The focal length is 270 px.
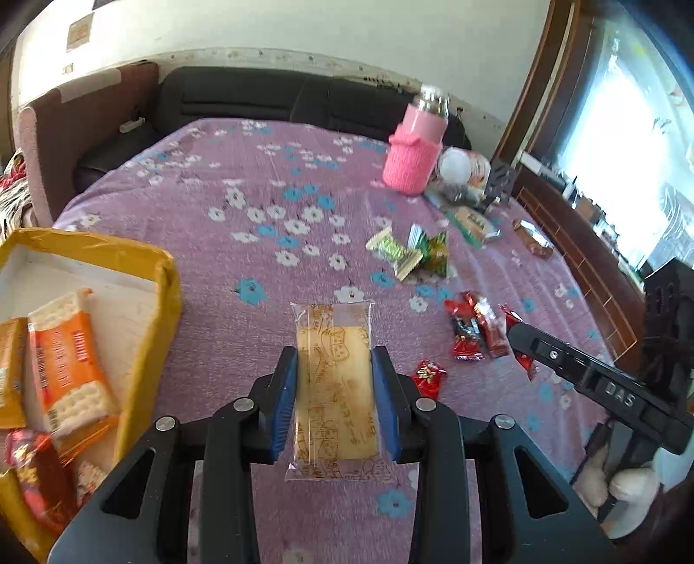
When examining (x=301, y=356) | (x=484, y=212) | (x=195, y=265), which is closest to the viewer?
(x=301, y=356)

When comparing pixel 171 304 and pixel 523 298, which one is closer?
pixel 171 304

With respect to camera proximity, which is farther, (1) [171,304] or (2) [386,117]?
(2) [386,117]

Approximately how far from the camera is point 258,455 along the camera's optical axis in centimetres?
6.4

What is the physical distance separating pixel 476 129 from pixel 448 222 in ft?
5.293

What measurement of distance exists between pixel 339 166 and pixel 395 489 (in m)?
0.461

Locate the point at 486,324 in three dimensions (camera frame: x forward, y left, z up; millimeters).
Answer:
(246, -160, -42)

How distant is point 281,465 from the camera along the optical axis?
0.132m

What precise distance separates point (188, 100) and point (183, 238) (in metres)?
1.396

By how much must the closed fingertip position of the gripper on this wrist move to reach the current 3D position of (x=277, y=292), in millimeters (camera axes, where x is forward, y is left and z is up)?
(92, 47, 28)

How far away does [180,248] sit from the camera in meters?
0.223

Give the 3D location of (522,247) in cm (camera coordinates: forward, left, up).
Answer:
(40.9, -35.4, 7.1)

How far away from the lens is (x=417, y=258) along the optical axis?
266mm

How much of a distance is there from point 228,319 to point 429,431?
6.62 inches

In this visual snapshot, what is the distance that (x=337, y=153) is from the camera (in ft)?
1.573

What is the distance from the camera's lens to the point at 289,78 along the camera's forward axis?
1.090 m

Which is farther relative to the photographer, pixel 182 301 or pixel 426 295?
pixel 426 295

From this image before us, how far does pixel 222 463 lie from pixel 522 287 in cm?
40.7

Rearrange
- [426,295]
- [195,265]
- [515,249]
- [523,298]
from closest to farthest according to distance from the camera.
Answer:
[195,265], [426,295], [523,298], [515,249]

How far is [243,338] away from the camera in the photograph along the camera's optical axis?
7.32 inches

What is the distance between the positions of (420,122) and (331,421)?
1.326 ft

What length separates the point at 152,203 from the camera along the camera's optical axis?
0.248m

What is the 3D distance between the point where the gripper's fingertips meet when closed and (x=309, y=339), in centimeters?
1.4

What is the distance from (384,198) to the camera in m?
0.383

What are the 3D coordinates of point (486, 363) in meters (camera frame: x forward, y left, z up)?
(0.222, -0.148, -0.077)

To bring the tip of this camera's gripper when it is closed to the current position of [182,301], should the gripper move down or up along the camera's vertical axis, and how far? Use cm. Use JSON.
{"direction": "up", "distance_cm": 2.1}

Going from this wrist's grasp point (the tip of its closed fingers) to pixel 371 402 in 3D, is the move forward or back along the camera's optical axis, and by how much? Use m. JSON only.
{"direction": "back", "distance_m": 0.024}
